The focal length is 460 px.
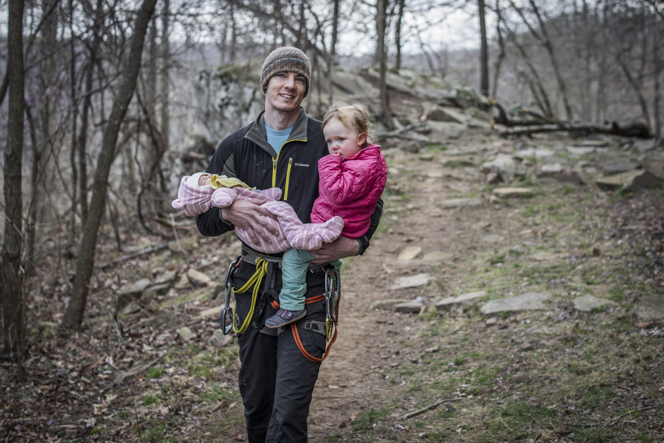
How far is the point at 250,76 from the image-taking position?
1209 centimetres

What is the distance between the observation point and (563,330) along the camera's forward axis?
13.4 feet

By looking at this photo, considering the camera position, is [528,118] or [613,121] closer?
[613,121]

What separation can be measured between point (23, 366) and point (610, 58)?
26.6 m

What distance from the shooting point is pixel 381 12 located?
11.9 metres

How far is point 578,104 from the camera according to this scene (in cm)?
2903

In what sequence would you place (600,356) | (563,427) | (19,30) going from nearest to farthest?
(563,427) < (600,356) < (19,30)

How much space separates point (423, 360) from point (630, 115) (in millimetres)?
28109

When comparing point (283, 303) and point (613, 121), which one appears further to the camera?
point (613, 121)

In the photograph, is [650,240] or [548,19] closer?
[650,240]

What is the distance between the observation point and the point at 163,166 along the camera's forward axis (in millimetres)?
13820

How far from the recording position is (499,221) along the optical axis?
750 cm

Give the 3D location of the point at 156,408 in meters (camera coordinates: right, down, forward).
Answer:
(-1.46, 1.55, 3.82)

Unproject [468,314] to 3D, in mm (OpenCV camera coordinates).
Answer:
(1437, 985, 4859)

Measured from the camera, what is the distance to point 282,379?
7.40 ft

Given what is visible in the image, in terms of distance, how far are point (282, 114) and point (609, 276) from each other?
4119mm

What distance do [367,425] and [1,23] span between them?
1020cm

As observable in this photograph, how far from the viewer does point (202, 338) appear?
510cm

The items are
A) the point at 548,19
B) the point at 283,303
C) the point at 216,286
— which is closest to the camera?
the point at 283,303

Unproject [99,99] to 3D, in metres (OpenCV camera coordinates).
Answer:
(-5.23, -2.73, 10.35)

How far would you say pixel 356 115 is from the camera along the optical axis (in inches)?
94.2

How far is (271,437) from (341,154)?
4.74 ft

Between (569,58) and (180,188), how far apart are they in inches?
1160
